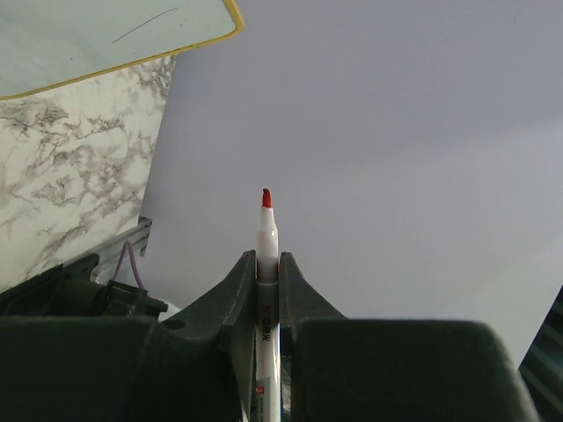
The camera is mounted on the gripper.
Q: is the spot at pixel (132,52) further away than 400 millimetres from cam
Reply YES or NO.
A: NO.
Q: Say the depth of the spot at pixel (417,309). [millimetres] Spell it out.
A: Seven hundred ninety-seven millimetres.
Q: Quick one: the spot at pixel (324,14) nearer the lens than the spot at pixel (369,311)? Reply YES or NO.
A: YES.
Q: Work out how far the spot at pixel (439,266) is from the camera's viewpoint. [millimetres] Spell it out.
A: Seven hundred seventy-one millimetres.
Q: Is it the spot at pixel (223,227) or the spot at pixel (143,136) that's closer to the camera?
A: The spot at pixel (143,136).
